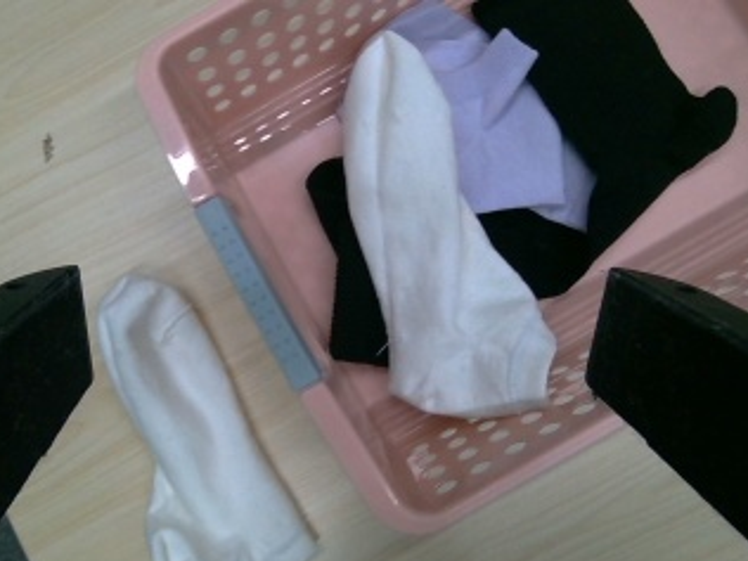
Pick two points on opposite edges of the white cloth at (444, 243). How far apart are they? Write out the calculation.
Real span ≈ 17.8 cm
Opposite edges: (397, 36), (484, 415)
Apparent span = √((484 − 397)² + (415 − 36)²) = 389 px
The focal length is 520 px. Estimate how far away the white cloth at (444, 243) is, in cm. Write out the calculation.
Distance = focal length × real span ÷ apparent span = 520 × 17.8 ÷ 389 = 23.8 cm
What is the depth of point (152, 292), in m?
0.26
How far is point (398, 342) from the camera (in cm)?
23.8
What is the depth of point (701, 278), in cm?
25.4
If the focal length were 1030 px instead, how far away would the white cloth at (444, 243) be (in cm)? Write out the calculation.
Distance = focal length × real span ÷ apparent span = 1030 × 17.8 ÷ 389 = 47.1 cm
